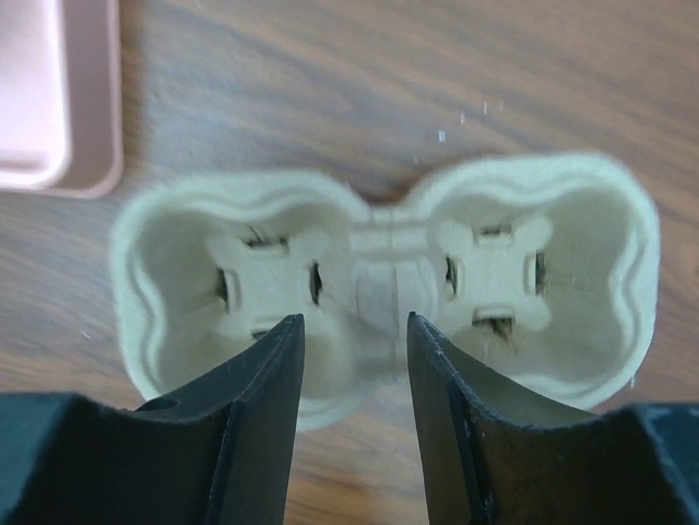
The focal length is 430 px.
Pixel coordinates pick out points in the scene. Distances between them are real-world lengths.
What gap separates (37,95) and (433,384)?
230mm

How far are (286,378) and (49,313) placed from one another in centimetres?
20.1

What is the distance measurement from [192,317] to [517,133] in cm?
18.8

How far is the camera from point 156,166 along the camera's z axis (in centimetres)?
22.7

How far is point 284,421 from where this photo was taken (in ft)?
0.355

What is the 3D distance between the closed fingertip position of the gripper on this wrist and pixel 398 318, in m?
0.026

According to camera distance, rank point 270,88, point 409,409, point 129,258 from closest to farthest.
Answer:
point 129,258 → point 270,88 → point 409,409

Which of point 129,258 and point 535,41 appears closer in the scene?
point 129,258

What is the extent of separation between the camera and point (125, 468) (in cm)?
4.2

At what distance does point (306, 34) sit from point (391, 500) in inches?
10.74

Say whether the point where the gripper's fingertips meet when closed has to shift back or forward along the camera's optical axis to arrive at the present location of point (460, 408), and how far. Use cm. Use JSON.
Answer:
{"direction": "back", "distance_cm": 7.5}

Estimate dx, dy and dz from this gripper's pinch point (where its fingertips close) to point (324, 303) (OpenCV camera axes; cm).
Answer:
(-1.4, -0.2, 5.3)

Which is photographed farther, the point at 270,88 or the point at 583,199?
the point at 270,88

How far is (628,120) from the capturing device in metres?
0.229

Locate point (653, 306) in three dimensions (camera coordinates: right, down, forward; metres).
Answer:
(0.119, 0.015, 0.171)

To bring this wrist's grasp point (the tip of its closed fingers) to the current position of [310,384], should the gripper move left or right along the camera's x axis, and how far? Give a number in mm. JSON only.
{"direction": "left", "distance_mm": 19}

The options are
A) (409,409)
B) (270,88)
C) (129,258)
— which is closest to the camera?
(129,258)

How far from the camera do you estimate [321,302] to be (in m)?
0.206

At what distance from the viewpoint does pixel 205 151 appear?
22.6cm

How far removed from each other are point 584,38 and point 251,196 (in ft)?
0.633

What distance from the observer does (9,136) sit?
207 mm

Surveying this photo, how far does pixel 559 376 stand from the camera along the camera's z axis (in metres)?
0.182

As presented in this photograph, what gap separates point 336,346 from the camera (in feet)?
0.618

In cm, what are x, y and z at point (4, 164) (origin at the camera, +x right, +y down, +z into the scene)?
(-17.0, -5.0, 20.4)

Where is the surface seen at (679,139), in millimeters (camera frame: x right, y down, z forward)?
(176, -71, 232)

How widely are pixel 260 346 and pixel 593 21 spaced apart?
0.236 metres

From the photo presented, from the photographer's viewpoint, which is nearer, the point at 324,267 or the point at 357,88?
the point at 324,267
